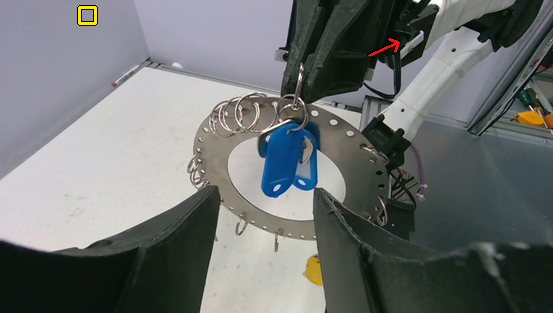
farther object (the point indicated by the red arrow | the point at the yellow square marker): point at the yellow square marker
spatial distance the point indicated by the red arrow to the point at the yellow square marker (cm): 79
